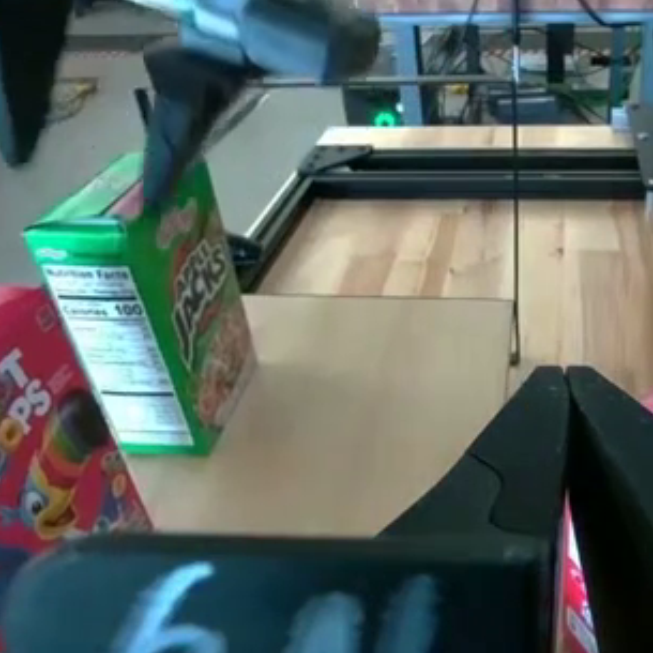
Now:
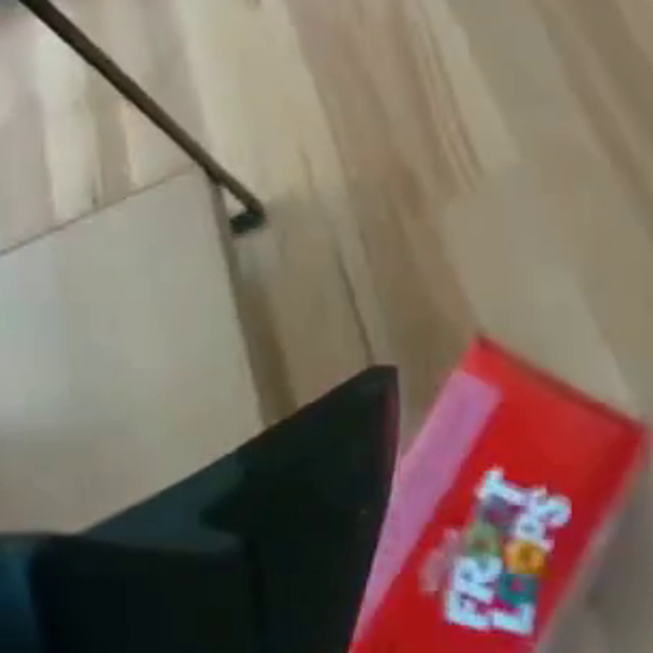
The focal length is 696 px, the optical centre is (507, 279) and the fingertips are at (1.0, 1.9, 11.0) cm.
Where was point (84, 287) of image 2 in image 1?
[409, 328]
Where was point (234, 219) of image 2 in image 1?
[509, 351]
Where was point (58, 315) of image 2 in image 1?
[386, 335]
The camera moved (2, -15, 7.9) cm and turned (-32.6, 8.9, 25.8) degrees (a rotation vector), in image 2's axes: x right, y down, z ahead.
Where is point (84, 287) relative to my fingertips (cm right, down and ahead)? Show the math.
Match in image 1: (409, 328)
Lens distortion: small
Corrected for the turn = (409, 328) rotated by (32.6, -8.9, -25.8) degrees = (216, -16)
Disparity in y = -16 - 287 = -303 px
Pixels from centre = -16 - 279 = -295 px
Depth = (focal length × move down - pixels from centre × move ahead) / disparity = (696 × (-15) - (-295) × 7.9) / (-303) = (-10440 - (-2330.5)) / (-303) = -8109.5 / (-303) = 26.8 cm
Right of the camera ≈ -16.5 cm
Down from the camera ≈ 0.3 cm
From the fingertips = (right, down, depth) - fingertips = (-16.5, 0.3, 26.8) - (1.0, 1.9, 11.0) = (-17.5, -1.6, 15.8) cm
Between the fingers? no
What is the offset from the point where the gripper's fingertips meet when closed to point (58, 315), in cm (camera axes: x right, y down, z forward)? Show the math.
Match in image 1: (386, 335)
Lens distortion: small
Corrected for the turn = (386, 335) rotated by (32.6, -8.9, -25.8) degrees = (197, 4)
Disparity in y = 4 - 315 = -311 px
Pixels from centre = 4 - 279 = -275 px
Depth = (focal length × move down - pixels from centre × move ahead) / disparity = (696 × (-15) - (-275) × 7.9) / (-311) = (-10440 - (-2172.5)) / (-311) = -8267.5 / (-311) = 26.6 cm
Right of the camera ≈ -17.4 cm
Down from the camera ≈ 1.4 cm
From the fingertips = (right, down, depth) - fingertips = (-17.4, 1.4, 26.6) - (1.0, 1.9, 11.0) = (-18.4, -0.5, 15.6) cm
Between the fingers? no
